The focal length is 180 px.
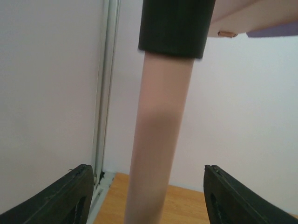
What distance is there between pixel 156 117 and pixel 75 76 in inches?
13.14

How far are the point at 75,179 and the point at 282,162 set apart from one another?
0.589 m

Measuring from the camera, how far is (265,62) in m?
0.420

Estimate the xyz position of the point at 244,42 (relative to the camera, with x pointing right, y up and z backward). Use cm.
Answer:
(22.1, 15.6, -41.2)

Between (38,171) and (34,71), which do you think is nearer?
(34,71)

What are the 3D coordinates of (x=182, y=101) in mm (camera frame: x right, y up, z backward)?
(13, 3, -68)

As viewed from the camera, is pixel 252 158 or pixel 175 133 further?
pixel 252 158

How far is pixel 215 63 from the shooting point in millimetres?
438

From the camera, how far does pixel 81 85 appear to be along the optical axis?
0.390m

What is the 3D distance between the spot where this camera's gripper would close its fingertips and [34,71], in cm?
23.5

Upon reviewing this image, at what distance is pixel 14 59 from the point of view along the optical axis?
0.697 feet

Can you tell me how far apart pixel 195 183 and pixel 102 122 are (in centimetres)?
34.0

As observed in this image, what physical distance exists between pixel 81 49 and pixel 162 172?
350 millimetres

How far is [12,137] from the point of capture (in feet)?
0.755

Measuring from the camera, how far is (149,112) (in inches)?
2.63

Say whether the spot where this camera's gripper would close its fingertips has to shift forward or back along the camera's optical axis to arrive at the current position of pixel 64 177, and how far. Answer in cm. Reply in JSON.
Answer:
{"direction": "back", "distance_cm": 2.0}

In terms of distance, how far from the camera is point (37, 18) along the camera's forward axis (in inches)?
9.24

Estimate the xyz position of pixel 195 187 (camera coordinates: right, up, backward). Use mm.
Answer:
(150, -240, -565)

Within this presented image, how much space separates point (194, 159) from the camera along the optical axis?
0.533 meters

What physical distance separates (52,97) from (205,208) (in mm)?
485

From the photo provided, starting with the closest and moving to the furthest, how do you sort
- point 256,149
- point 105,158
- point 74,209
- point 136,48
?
point 74,209 < point 136,48 < point 256,149 < point 105,158

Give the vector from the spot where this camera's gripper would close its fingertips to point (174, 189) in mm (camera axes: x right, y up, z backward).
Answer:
(82, -208, -461)

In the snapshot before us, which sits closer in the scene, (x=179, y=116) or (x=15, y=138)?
(x=179, y=116)

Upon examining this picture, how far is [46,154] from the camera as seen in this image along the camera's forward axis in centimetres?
31.1

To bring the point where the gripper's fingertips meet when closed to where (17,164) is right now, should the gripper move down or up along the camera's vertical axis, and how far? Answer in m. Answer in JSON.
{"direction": "down", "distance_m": 0.041}

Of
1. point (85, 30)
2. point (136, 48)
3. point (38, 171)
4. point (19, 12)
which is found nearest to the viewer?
point (19, 12)

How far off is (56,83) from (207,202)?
0.295 m
